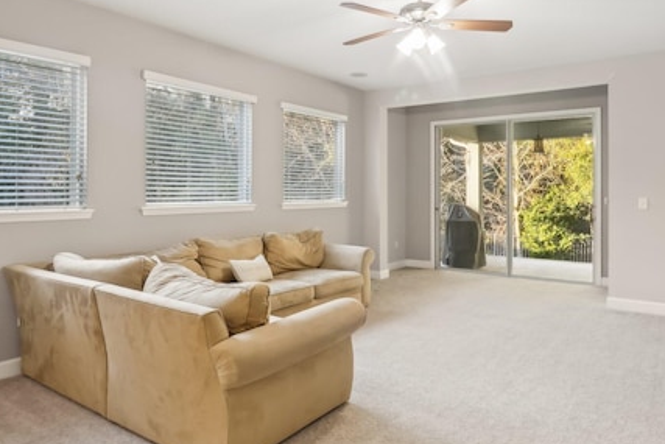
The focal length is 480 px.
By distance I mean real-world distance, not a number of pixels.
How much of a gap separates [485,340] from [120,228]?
3.16 meters

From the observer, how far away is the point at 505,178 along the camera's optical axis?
270 inches

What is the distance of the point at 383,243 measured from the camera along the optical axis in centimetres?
689

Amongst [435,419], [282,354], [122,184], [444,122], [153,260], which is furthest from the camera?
[444,122]

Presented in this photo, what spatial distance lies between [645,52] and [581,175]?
2010mm

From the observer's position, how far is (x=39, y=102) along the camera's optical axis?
3.48 m

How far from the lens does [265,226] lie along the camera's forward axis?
17.5 feet

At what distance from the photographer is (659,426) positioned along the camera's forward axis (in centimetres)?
258

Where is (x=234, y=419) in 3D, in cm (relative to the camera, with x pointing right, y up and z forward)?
(-41, -84, 214)

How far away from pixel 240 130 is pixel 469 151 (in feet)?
12.5

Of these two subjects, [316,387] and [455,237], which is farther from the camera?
[455,237]

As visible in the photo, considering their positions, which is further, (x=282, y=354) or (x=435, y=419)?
(x=435, y=419)

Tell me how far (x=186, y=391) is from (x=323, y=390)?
0.73 meters

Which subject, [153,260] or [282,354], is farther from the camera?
[153,260]

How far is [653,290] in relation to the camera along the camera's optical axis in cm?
482

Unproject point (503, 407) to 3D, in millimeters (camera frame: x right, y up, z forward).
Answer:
(1008, -1076, 2836)

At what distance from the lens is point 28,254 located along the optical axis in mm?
3469

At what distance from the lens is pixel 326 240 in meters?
6.27

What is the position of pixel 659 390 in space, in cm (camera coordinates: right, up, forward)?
(208, -106, 303)

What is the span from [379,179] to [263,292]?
183 inches

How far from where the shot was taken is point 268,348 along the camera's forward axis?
215cm

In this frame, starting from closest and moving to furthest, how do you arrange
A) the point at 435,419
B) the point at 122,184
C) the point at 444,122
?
the point at 435,419
the point at 122,184
the point at 444,122

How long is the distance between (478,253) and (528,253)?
0.72 m
